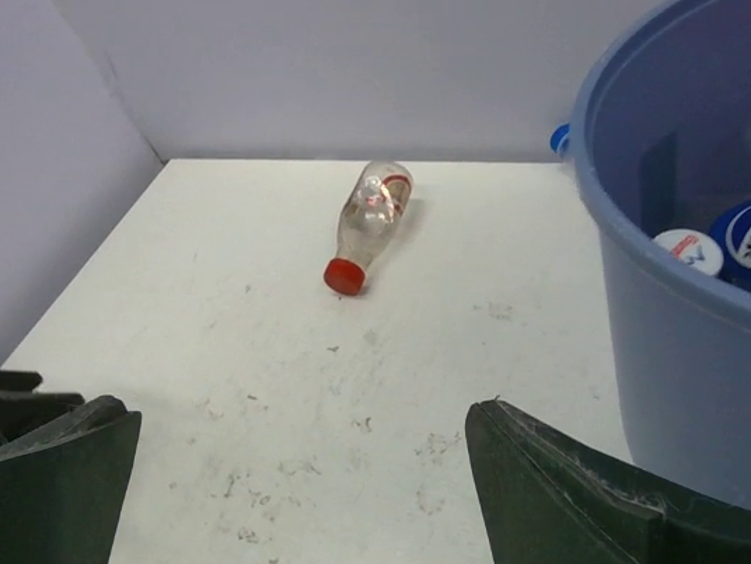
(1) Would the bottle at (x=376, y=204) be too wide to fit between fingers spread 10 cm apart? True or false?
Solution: False
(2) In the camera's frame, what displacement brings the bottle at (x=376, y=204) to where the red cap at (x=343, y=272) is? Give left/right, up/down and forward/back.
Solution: 3.5 cm to the left, 7.4 cm down and 2.4 cm back
